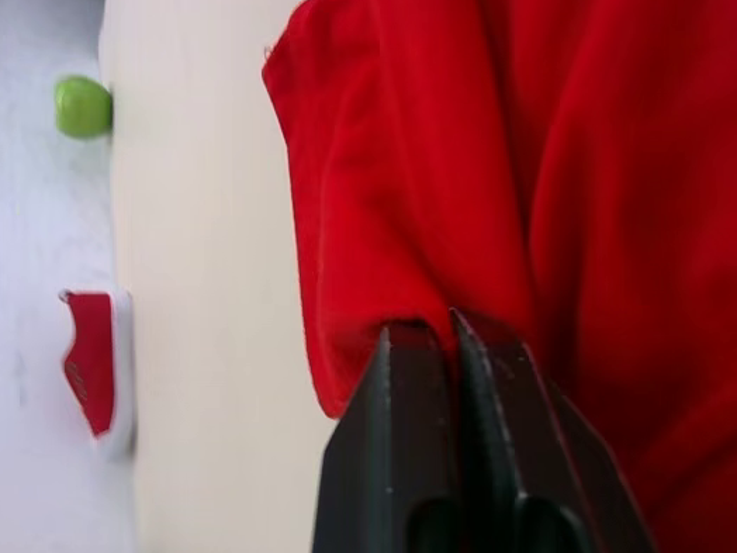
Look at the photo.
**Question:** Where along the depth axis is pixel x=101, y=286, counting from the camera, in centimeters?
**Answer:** Somewhere near 68.5 centimeters.

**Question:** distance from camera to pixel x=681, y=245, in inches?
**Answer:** Approximately 3.1 inches.

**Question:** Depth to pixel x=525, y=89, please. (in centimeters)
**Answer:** I'd say 10.1 centimeters.

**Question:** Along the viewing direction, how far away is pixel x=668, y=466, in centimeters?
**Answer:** Estimated at 7.5 centimeters.

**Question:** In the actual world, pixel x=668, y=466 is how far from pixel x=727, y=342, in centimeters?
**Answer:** 1.9 centimeters

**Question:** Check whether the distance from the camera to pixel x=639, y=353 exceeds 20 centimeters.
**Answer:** No.

